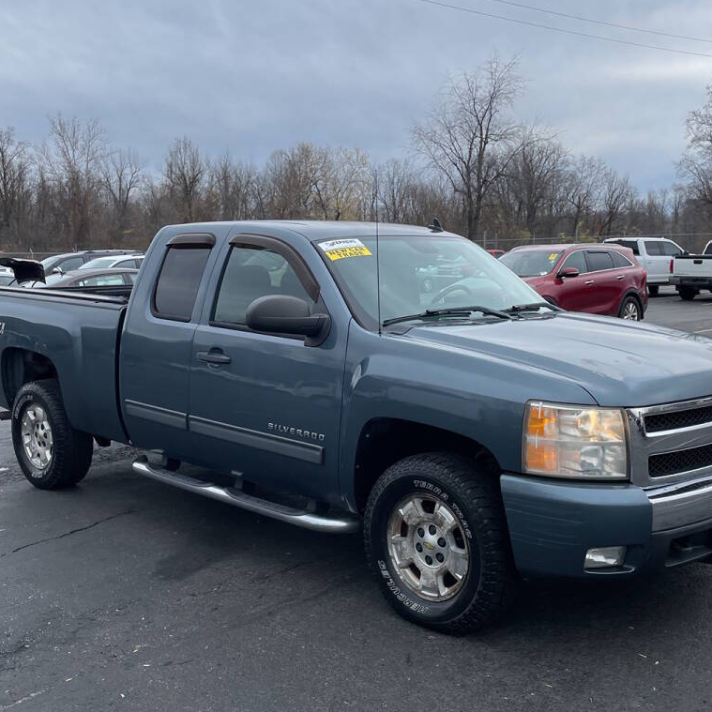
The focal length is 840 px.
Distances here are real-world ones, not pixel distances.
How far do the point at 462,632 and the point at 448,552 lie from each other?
353mm

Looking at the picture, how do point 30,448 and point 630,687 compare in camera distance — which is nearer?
point 630,687

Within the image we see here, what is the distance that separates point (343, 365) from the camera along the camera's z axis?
160 inches

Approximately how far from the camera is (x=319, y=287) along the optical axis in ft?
14.3

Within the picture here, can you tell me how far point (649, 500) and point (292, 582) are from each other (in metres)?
1.98

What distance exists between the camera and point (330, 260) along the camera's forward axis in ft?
14.5

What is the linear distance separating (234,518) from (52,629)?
169cm

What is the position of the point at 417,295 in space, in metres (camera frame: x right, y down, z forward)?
(0.33, -0.33, 4.51)

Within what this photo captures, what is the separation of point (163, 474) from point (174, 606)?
112 cm

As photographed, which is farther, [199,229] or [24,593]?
[199,229]

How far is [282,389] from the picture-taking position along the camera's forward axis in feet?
14.2

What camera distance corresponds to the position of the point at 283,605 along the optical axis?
4153 millimetres

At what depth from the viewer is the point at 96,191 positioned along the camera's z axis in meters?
54.6

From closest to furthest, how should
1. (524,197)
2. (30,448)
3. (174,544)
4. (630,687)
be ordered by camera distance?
(630,687) < (174,544) < (30,448) < (524,197)

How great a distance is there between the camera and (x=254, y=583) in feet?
14.6

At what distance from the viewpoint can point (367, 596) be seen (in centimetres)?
425

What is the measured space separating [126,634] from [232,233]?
2.30 m

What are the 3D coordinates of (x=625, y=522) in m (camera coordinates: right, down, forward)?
(1.06, 0.65, 3.26)

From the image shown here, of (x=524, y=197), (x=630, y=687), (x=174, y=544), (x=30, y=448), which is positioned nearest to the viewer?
(x=630, y=687)

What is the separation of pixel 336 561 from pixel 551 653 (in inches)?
58.1

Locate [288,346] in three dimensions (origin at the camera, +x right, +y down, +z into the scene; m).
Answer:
(-0.35, -0.05, 4.32)

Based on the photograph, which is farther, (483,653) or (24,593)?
(24,593)

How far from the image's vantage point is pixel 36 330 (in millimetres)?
6113
